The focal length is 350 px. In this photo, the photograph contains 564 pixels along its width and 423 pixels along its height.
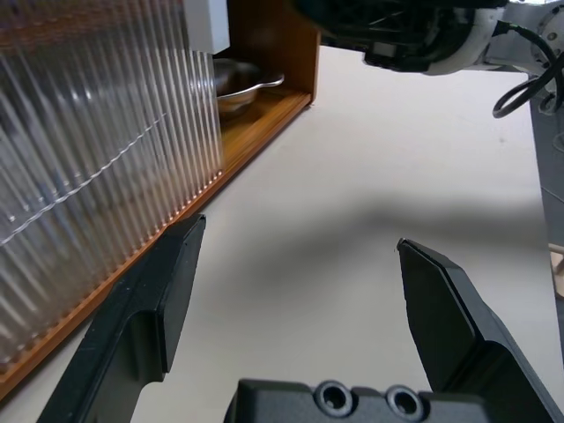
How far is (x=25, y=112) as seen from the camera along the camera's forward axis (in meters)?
0.144

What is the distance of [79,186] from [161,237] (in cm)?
11.7

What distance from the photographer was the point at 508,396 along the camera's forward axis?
0.066 metres

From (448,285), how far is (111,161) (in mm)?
179

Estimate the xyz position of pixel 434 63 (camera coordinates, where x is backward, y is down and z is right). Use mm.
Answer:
(-219, -96, 97)

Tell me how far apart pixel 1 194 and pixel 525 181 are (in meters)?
0.395

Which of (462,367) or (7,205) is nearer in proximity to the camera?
(462,367)

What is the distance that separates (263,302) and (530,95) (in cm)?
23.1

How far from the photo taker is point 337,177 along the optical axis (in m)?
0.330

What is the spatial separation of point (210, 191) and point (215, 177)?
0.014 meters

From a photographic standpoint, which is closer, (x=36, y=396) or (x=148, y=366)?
(x=148, y=366)

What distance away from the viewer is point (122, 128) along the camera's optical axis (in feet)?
0.627

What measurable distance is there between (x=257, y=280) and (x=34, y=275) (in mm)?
126

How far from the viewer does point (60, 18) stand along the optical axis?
0.479 ft

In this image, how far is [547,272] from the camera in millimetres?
247

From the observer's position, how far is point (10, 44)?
0.133 m

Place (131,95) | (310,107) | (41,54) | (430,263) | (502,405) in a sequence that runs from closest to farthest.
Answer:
(502,405) < (430,263) < (41,54) < (131,95) < (310,107)

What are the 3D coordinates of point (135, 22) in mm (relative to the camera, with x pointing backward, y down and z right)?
(-178, -99, -76)

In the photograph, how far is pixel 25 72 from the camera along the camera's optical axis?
0.140 metres

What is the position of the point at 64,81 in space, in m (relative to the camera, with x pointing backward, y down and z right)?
(-0.155, -0.060, -0.098)

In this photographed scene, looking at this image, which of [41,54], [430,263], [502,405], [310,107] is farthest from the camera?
[310,107]

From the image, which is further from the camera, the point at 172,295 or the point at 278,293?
the point at 278,293

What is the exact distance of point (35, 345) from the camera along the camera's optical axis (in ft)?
0.589
